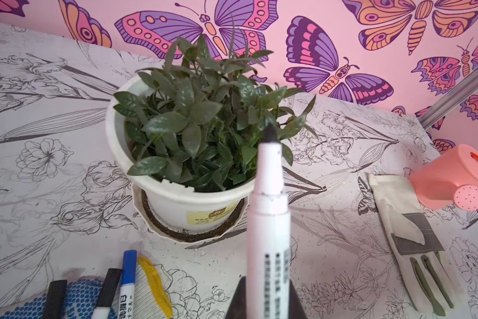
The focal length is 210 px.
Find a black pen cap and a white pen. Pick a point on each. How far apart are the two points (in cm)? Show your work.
Black pen cap: pixel (57, 288), depth ~ 20.5 cm
White pen: pixel (269, 214), depth ~ 5.9 cm
Gap across the image ~ 22.9 cm
Depth gap = 20.5 - 5.9 = 14.6 cm
Straight-line distance = sqrt(gap across the image**2 + depth gap**2) = sqrt(22.9**2 + 14.6**2) = 27.2 cm
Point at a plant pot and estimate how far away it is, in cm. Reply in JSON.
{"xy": [187, 215], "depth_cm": 22.6}
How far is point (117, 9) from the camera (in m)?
0.379
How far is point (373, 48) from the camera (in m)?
0.499
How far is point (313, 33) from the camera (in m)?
0.456
